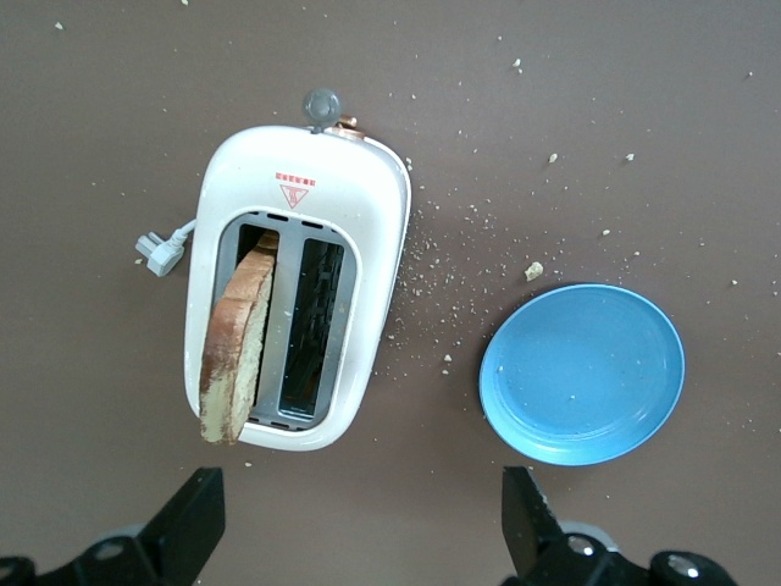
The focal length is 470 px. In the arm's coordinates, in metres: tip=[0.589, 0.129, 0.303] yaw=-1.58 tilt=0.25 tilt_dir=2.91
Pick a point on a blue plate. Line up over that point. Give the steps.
Blue plate: pixel (583, 372)
Going straight down, the gripper lands at: (401, 258)
Gap right in the picture: about 0.184 m
Gap up in the picture: about -0.118 m
Picture right, in the arm's axes = (cos(yaw), sin(yaw)) = (cos(-1.58), sin(-1.58)) = (-0.009, -1.000)
Picture up, in the arm's axes = (-sin(yaw), cos(yaw)) = (1.000, -0.009)
Move = gap right * picture right + gap up * picture up = 0.184 * (-0.009, -1.000) + (-0.118) * (1.000, -0.009) = (-0.120, -0.183) m
Goal = tip + move = (0.589, 0.129) + (-0.120, -0.183) = (0.469, -0.054) m
Distance to move = sqrt((-0.120)^2 + (-0.183)^2) = 0.219 m
Lined up already (within 0.02 m)? 0.219 >= 0.02, so no
